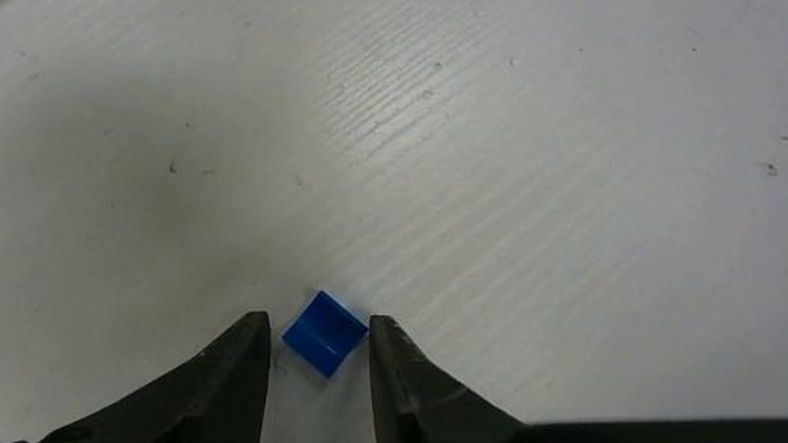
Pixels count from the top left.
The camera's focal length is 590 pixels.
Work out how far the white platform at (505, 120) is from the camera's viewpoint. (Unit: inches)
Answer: 6.5 inches.
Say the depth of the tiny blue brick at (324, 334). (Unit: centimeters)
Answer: 15.0 centimeters.
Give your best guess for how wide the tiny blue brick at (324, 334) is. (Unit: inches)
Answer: 0.6 inches.
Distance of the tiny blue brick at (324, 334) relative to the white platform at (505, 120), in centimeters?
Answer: 7.8 centimeters.
